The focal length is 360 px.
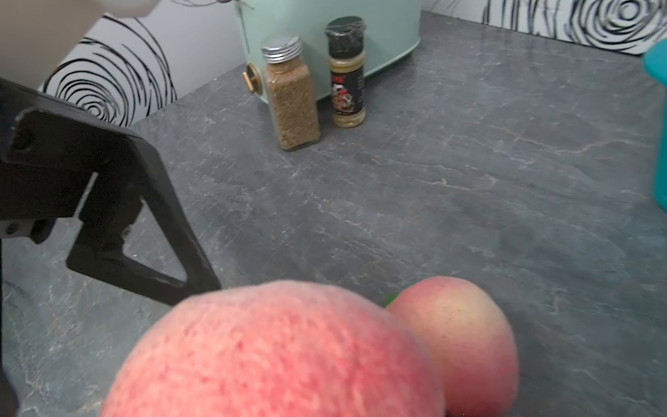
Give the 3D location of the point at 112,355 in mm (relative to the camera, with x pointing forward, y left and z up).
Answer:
(273, 192, -120)

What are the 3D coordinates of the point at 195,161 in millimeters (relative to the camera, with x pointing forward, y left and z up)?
(446, 182, 58)

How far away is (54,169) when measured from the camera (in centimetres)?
12.4

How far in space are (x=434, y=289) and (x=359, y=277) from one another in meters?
0.096

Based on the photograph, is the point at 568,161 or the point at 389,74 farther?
the point at 389,74

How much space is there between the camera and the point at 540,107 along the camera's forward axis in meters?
0.437

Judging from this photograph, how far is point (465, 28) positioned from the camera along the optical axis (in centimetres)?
57.6

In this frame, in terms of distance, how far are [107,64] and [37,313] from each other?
1.315ft

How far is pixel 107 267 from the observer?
146 mm

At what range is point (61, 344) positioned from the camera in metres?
0.281

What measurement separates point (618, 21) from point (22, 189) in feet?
2.066

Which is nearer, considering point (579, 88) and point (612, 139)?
point (612, 139)

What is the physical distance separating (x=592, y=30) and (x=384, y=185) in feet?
1.160

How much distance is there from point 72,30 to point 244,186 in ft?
0.976

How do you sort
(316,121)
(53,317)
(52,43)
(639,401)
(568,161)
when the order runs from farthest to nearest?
(316,121) → (568,161) → (53,317) → (639,401) → (52,43)

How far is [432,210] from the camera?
0.355m

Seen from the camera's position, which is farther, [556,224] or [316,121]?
[316,121]

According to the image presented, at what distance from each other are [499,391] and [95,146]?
0.746 feet

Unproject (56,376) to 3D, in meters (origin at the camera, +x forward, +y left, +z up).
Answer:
(0.262, 0.240, -0.137)

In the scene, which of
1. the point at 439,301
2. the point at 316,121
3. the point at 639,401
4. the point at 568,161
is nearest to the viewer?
the point at 439,301

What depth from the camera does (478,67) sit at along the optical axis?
0.504 m

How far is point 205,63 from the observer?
638 millimetres

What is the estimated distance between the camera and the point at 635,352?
0.266m
